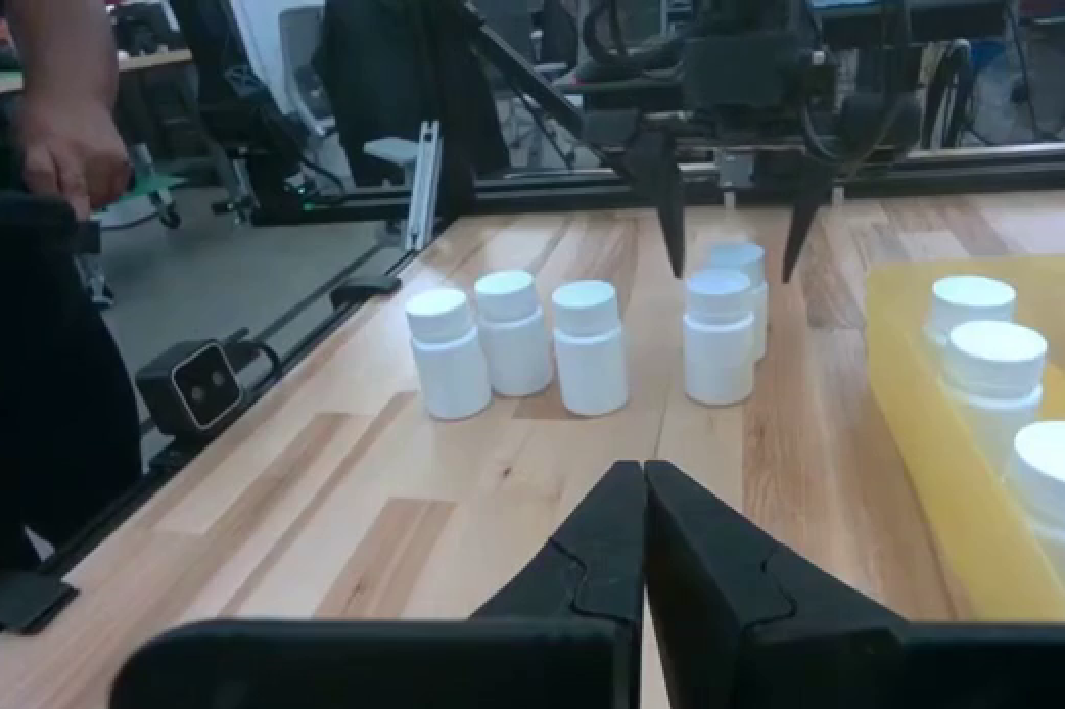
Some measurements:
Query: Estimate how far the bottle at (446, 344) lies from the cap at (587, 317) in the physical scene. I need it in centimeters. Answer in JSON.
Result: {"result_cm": 8.3}
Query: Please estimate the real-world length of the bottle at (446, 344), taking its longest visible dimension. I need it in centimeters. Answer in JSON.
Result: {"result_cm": 7.6}
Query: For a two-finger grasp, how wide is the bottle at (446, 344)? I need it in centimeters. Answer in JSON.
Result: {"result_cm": 3.7}
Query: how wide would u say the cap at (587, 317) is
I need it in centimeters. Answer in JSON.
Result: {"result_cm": 3.3}
